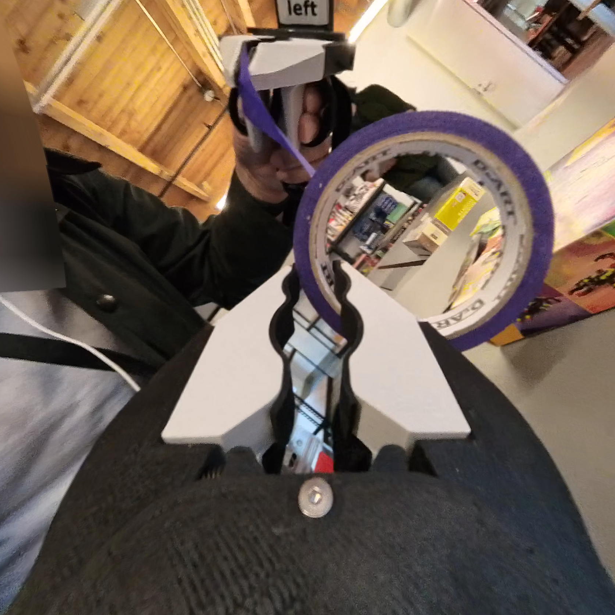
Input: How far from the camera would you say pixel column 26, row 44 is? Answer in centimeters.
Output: 189.7 centimeters.
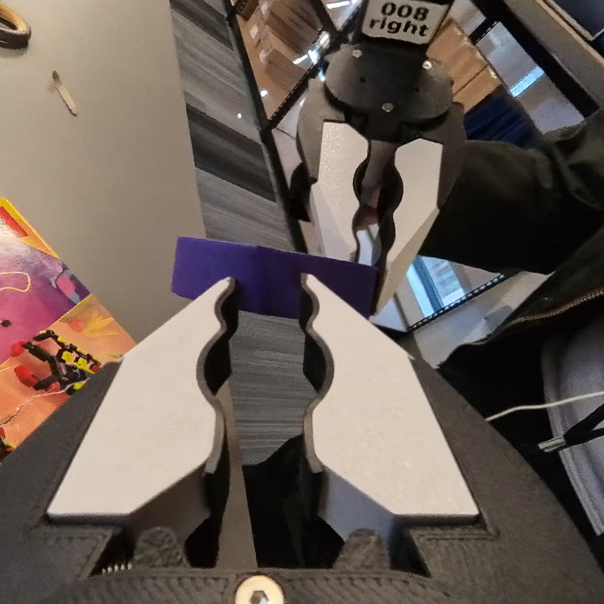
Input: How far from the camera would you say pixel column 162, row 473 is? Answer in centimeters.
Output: 6.7 centimeters.
